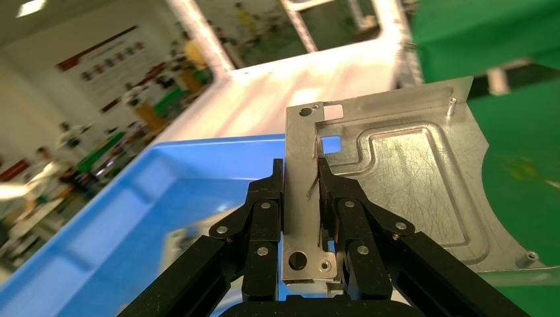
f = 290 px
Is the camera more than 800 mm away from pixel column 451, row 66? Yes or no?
yes
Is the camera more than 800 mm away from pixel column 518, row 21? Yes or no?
yes
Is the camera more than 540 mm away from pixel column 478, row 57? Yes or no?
yes
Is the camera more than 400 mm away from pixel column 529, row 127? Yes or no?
yes
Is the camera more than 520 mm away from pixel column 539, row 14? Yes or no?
yes
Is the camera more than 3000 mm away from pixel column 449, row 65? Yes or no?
no
